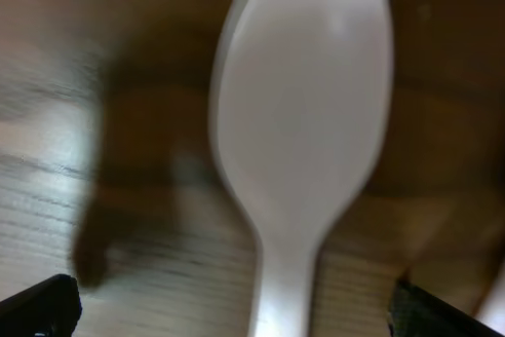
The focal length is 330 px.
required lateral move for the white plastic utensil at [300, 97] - right
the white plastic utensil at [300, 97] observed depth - 0.069 m
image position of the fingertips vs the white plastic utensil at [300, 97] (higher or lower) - lower
